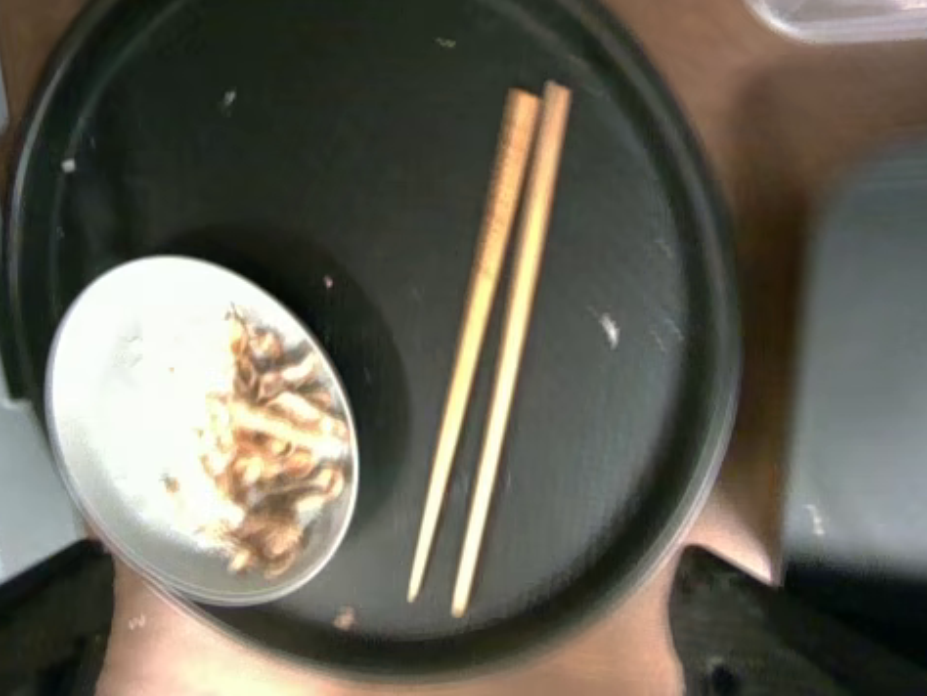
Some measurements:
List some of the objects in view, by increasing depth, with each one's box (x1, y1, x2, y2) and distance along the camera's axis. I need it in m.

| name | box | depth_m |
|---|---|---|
| wooden chopstick | [452, 82, 571, 618] | 0.253 |
| wooden chopstick | [407, 90, 540, 602] | 0.255 |
| white bowl | [45, 256, 358, 606] | 0.358 |

